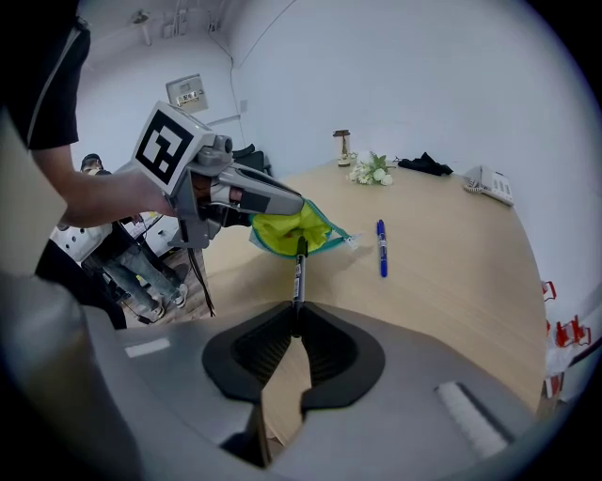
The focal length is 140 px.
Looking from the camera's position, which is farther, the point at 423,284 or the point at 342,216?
the point at 342,216

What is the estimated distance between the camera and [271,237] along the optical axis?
0.191 metres

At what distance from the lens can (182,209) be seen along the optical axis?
116 millimetres

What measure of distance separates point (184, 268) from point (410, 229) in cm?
210.0

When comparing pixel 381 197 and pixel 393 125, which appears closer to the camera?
pixel 381 197

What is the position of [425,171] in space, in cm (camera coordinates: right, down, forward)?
(56.8, -29.7, 49.1)

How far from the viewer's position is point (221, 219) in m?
0.168

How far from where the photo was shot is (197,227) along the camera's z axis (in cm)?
15.0

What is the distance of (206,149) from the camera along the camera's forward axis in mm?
118

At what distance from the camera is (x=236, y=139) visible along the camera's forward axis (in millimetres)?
1661

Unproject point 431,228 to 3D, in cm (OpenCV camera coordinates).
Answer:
(27.8, -1.6, 24.1)

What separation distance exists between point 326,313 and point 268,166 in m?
1.556

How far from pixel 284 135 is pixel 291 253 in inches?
58.60

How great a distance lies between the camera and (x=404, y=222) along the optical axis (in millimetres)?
275

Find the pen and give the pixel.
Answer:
[297, 272]

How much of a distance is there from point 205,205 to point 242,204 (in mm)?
49

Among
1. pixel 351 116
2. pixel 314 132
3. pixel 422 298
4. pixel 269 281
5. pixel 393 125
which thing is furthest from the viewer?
pixel 314 132

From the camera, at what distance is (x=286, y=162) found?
147.5cm
